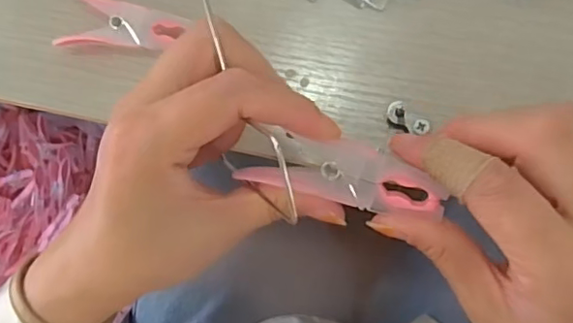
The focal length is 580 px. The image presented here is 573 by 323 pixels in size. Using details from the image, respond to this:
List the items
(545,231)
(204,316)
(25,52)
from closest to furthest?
(545,231)
(25,52)
(204,316)

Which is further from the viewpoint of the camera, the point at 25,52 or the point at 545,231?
the point at 25,52

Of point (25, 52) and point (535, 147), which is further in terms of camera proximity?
point (25, 52)

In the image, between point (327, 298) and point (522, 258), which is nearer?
point (522, 258)

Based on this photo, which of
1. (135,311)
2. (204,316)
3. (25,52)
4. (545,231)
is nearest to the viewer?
(545,231)

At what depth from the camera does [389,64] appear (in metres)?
0.305

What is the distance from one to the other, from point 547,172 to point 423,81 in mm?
115

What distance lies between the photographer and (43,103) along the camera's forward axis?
0.322 metres

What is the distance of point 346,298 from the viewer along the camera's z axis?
1.692 ft

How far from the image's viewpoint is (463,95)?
30.1 cm

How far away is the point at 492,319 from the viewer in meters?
0.220

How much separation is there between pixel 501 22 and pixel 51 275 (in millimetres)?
249

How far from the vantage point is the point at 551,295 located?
0.192 meters

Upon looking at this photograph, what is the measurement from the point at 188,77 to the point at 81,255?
0.288 ft

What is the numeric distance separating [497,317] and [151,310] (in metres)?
0.350

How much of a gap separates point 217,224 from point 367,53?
13.4cm

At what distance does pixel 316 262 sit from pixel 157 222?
1.037ft

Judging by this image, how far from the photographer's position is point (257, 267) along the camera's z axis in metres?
0.495

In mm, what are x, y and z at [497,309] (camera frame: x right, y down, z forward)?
(79, 55, 217)

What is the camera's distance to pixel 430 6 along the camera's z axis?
0.305 meters

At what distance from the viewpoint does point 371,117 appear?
301 mm

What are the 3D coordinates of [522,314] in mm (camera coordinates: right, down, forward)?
(83, 54, 207)

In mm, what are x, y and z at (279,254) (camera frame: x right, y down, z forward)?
(-6, 81, 502)
